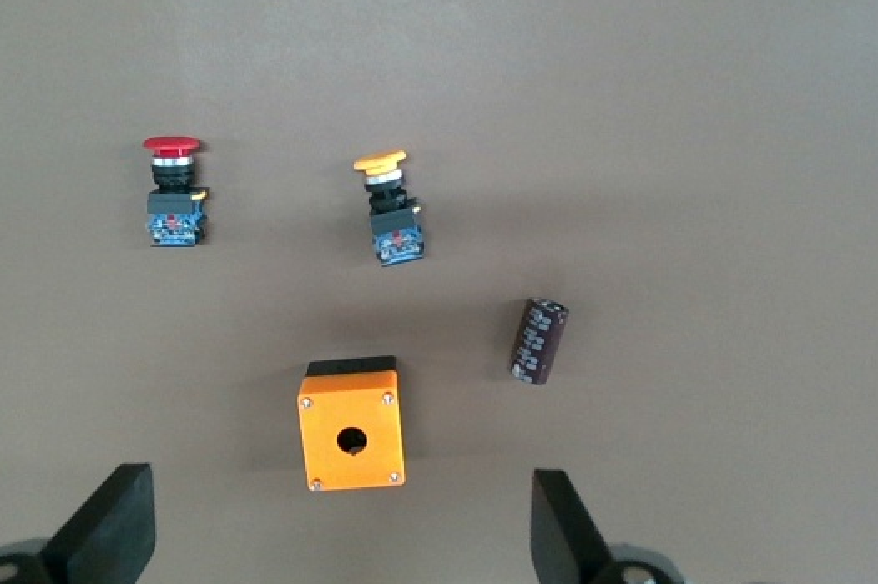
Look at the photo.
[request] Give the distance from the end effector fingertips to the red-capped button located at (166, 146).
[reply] I estimate 35.0 cm.
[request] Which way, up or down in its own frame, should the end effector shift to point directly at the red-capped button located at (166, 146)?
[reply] Move up.
